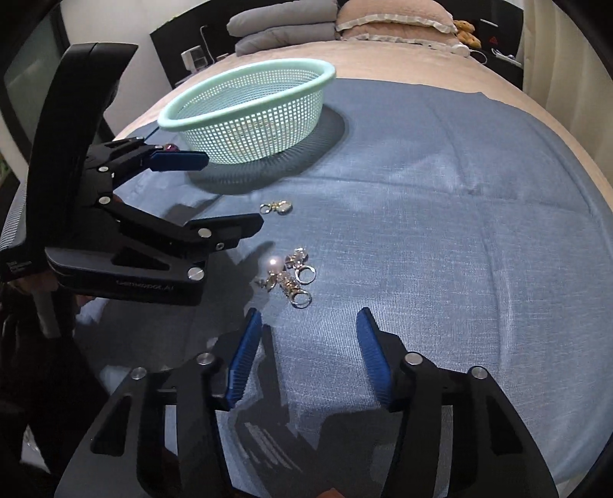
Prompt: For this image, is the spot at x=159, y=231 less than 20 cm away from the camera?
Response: Yes.

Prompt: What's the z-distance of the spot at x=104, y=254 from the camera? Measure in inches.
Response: 2.8 in.

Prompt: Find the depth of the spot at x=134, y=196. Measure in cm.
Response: 25.9 cm.

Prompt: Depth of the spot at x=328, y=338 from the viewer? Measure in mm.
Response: 126 mm.

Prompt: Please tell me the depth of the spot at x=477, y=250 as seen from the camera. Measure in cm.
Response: 13.6 cm.

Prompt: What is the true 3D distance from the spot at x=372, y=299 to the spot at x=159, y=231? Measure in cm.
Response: 12.2 cm.

